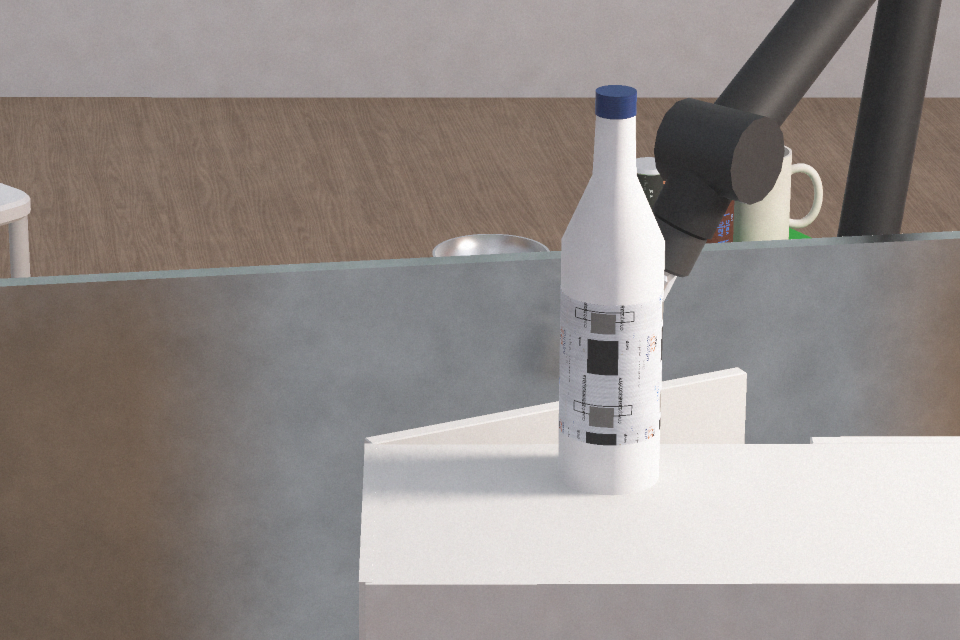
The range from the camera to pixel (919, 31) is 306 centimetres.
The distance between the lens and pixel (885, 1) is 307 centimetres.
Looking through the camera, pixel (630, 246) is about 237 centimetres away.
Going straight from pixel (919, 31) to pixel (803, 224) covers 67 centimetres.
